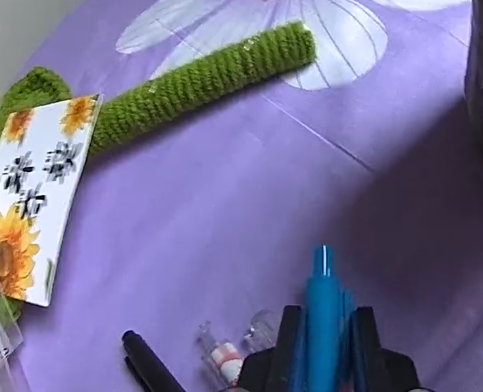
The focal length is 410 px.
The range from the camera to the spot at pixel (156, 57) is two hundred fifty-one millimetres.
Behind the spot at pixel (234, 246), at a greater camera distance, sits the spot at pixel (362, 11), by thirty millimetres.
The black marker seen at (171, 389) and the spot at pixel (362, 11) are one hundred ninety-eight millimetres apart.
In the real scene, the blue pen seen at (321, 382) and the spot at pixel (156, 57) are separated by two hundred eighteen millimetres, point to point.
